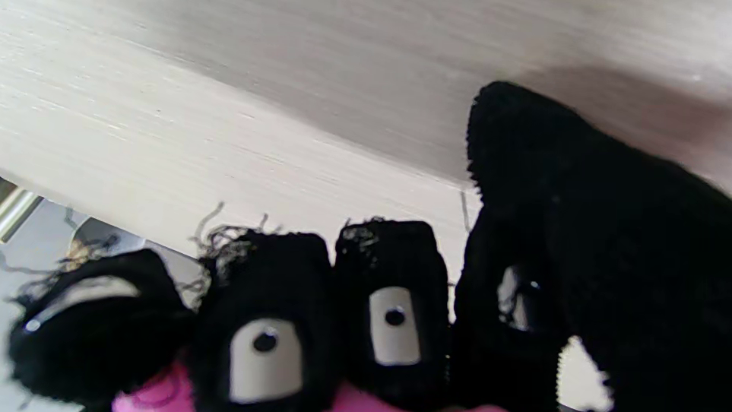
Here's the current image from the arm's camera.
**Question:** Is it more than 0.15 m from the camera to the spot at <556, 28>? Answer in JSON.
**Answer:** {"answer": false}

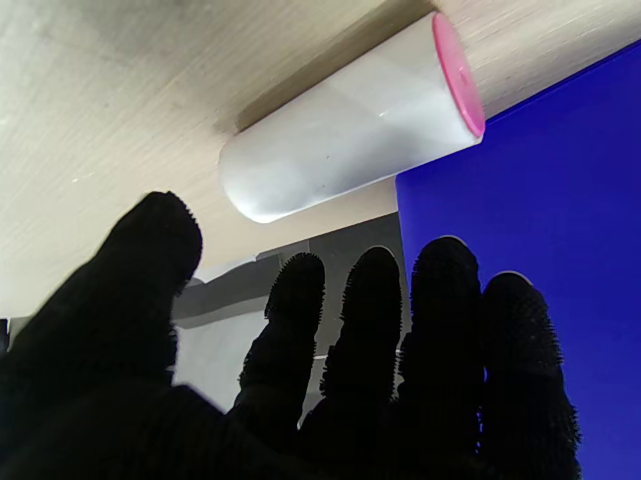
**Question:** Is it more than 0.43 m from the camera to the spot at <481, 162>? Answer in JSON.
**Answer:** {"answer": false}

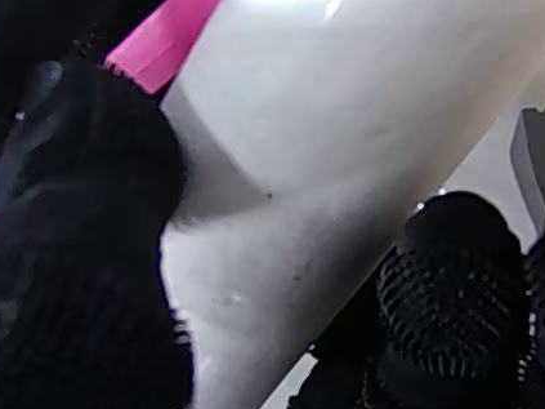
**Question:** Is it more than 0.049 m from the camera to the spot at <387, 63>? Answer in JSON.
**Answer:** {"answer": true}

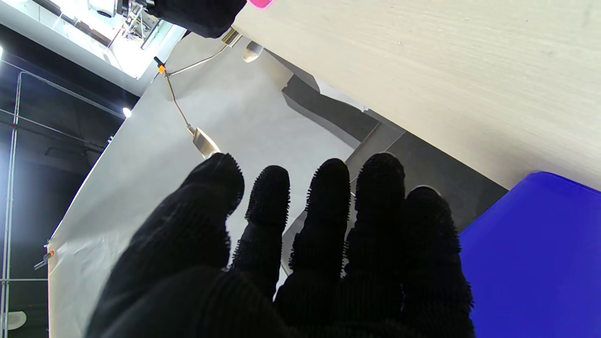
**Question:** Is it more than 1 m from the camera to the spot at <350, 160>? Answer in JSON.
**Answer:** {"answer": false}

